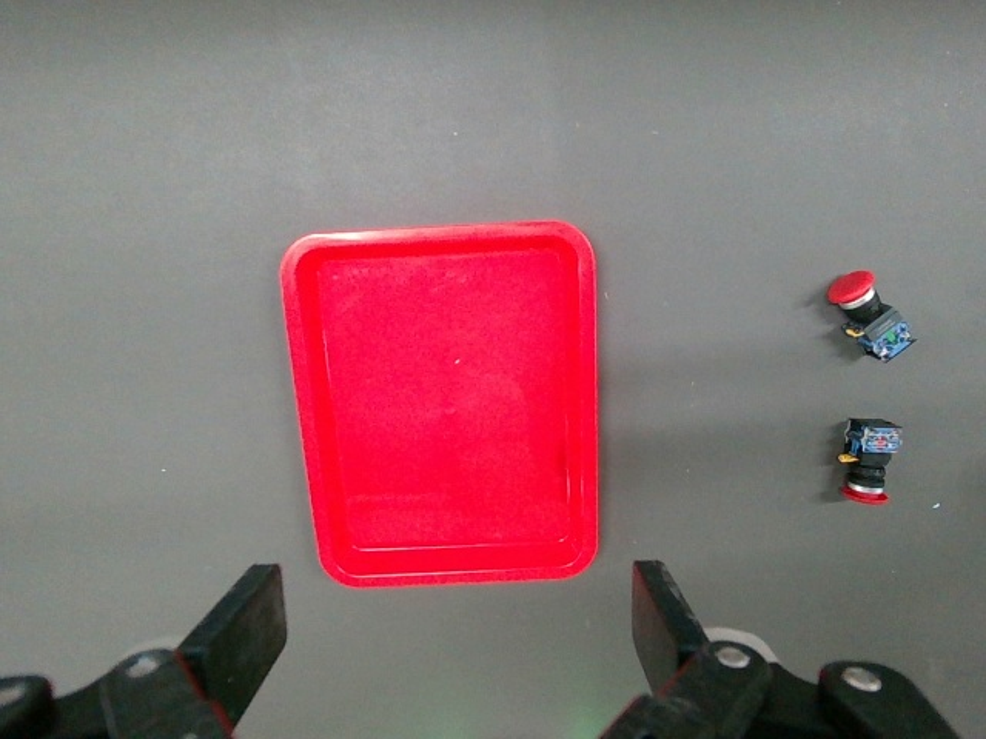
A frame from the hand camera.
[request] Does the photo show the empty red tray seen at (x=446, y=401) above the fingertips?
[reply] yes
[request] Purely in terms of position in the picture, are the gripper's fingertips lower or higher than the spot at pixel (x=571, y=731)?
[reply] higher
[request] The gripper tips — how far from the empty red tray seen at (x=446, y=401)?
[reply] around 391 millimetres
